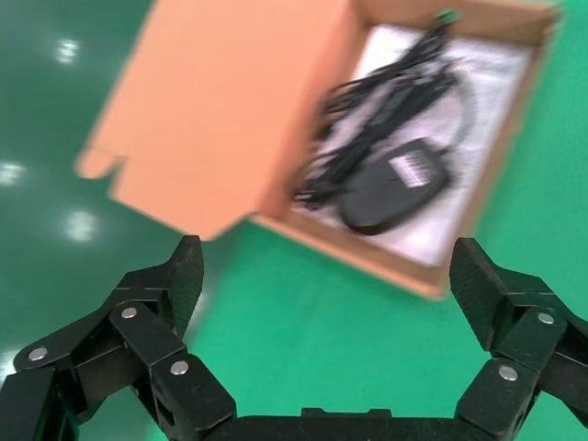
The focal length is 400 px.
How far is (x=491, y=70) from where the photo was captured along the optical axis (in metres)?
0.338

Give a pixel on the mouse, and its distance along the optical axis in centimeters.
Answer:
(397, 188), 34.4 centimeters

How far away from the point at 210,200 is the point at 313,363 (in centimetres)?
17.9

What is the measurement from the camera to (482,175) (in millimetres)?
321

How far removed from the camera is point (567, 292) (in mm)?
291

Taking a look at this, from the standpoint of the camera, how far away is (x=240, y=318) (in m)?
0.409

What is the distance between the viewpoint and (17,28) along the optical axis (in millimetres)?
712

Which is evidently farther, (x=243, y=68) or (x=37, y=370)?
(x=243, y=68)

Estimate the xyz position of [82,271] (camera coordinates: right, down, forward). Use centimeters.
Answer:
(-27.6, 6.7, 52.6)

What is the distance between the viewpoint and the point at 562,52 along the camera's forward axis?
32.2 cm

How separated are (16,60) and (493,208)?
0.783 metres

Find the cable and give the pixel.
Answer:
[383,105]

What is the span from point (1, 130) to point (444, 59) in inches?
27.41

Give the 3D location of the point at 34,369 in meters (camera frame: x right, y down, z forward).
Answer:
(-0.057, 0.033, 0.089)

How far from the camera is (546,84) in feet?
1.060

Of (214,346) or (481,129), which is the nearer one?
(481,129)

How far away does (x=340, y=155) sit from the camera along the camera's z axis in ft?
1.220

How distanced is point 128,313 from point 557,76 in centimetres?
36.6

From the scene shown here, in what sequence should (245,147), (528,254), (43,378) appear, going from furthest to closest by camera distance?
(245,147)
(528,254)
(43,378)
